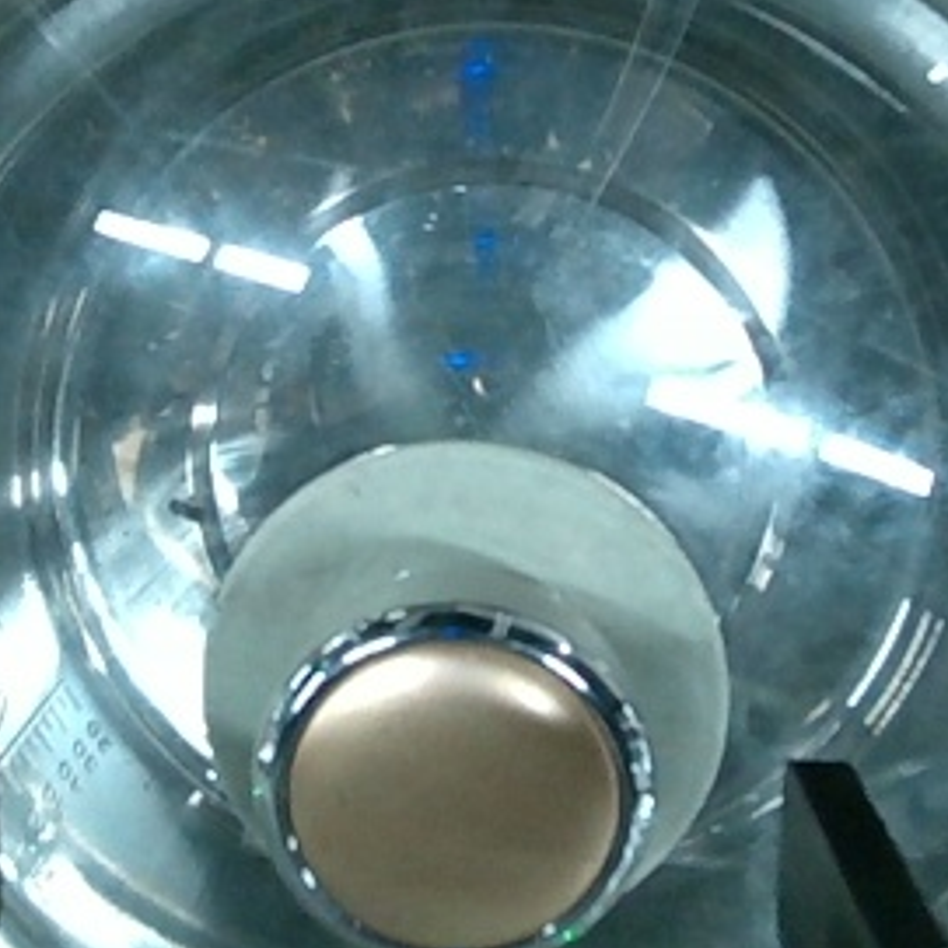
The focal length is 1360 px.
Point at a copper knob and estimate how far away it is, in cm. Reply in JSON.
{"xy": [460, 792], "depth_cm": 14.8}
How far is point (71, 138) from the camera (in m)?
0.216
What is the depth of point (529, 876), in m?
0.149
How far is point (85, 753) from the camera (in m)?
0.242
